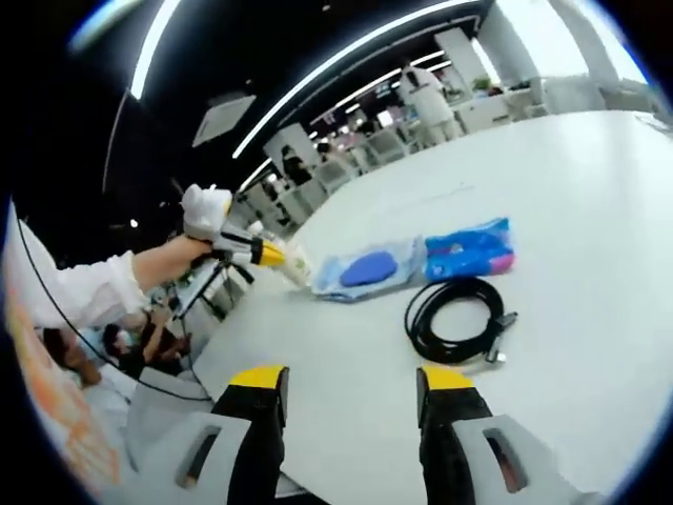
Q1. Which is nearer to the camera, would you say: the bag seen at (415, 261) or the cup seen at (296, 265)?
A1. the bag

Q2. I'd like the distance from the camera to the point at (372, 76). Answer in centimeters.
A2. 393.7 cm

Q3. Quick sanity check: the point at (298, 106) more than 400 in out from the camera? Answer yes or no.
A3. no

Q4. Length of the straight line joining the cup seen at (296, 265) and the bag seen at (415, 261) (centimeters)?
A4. 22.2 cm

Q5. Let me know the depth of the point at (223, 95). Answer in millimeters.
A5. 2025 mm

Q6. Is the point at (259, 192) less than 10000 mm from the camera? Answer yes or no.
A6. yes

